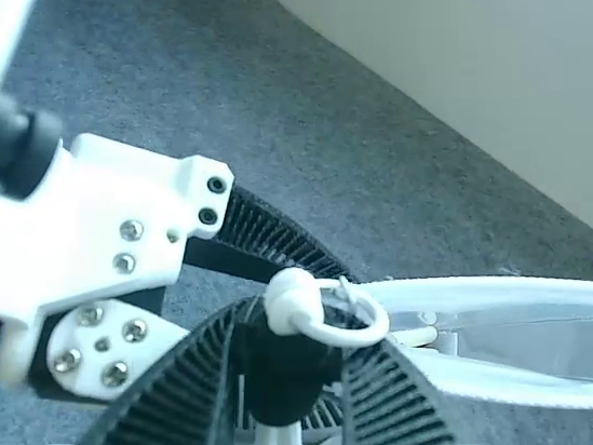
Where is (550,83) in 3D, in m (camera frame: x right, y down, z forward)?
(0.243, -0.133, 0.457)

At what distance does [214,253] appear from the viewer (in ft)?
0.463

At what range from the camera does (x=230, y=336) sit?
0.108 meters

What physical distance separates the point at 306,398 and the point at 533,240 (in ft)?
1.316

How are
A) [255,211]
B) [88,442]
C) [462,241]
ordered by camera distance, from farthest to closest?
1. [462,241]
2. [255,211]
3. [88,442]

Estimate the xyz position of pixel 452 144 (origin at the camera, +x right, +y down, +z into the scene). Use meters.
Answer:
(0.172, -0.087, 0.532)

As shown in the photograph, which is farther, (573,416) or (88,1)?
(88,1)

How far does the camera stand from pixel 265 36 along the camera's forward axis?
0.625 meters

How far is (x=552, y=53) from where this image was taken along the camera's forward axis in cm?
44.6

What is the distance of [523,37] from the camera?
46.2 cm

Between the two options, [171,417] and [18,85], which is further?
[18,85]

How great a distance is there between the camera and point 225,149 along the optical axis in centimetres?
45.8

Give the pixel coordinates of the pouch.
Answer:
[521,338]

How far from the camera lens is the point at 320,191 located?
441mm

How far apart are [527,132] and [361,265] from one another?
0.246 metres

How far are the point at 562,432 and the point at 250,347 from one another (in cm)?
30.4

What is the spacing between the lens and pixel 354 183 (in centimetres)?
45.8

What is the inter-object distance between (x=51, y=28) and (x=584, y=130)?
1.840 feet
